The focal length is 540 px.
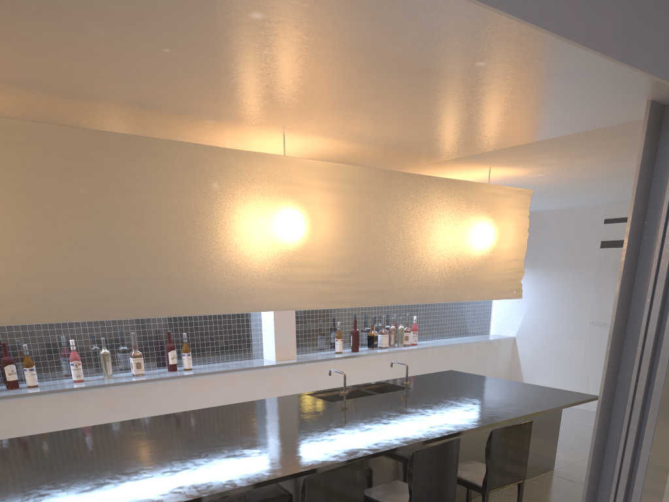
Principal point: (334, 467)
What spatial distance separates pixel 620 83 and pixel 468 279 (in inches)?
37.3

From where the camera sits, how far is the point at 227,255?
1.48 metres

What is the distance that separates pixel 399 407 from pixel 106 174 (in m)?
1.21

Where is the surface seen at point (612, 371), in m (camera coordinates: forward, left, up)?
(1.47, -0.76, 0.26)

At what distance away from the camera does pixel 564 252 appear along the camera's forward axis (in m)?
3.43

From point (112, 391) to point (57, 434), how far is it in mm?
605

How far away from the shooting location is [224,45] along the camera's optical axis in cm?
93

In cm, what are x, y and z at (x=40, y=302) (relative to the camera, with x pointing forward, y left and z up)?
(125, 68, 38)

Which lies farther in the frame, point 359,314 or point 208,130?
point 359,314

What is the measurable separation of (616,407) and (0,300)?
1.58m

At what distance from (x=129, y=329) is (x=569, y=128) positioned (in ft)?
6.22

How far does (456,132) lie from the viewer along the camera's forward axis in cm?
151

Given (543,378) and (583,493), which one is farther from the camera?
(543,378)

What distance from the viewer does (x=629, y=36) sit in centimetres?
101

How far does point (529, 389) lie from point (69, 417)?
196cm

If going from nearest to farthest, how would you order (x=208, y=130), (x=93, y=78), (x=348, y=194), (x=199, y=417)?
(x=93, y=78), (x=208, y=130), (x=348, y=194), (x=199, y=417)

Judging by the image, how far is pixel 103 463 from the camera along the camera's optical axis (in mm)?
1465

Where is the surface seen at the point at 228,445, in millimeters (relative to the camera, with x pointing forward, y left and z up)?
(1615, 319, 65)

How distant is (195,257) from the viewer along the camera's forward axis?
143cm

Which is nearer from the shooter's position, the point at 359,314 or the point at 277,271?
the point at 277,271

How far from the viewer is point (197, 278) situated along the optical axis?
1447 millimetres

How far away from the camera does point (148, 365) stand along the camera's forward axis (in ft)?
8.42

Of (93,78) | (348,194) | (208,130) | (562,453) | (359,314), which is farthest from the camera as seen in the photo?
(359,314)
